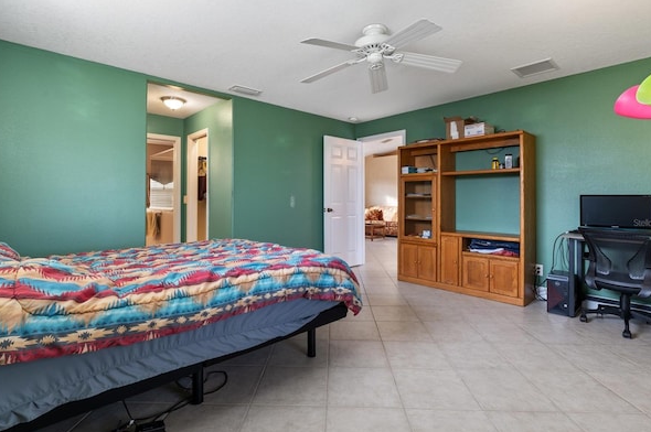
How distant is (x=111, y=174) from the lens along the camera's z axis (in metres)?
3.34

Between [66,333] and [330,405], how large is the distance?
1.29 m

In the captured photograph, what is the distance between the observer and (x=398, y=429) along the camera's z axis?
62.3 inches

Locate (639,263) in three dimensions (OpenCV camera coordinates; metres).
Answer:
(2.56, 0.39, 2.71)

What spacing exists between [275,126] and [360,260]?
2.64 metres

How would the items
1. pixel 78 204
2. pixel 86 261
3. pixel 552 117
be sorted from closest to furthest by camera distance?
pixel 86 261 → pixel 78 204 → pixel 552 117

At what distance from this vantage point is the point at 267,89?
4.08 meters

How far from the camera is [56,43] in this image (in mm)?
2853

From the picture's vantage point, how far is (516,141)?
3.83 m

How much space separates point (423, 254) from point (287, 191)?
2109 mm

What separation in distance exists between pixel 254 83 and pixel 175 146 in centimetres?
243

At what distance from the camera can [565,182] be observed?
3.66 metres

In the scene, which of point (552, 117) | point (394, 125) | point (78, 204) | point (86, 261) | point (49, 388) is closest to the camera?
point (49, 388)

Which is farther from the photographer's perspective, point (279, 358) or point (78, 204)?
point (78, 204)

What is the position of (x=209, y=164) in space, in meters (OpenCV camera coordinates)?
(-1.71, -0.75, 4.77)

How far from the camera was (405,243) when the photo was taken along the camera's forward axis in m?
4.62

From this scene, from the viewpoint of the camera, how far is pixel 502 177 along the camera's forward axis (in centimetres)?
416

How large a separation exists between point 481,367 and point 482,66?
285 cm

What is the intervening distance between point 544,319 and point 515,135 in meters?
1.94

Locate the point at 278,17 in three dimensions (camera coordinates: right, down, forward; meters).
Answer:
(-0.35, -1.48, 2.46)

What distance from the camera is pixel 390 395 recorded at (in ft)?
6.12

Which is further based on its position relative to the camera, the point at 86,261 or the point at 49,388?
the point at 86,261

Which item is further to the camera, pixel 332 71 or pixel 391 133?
pixel 391 133
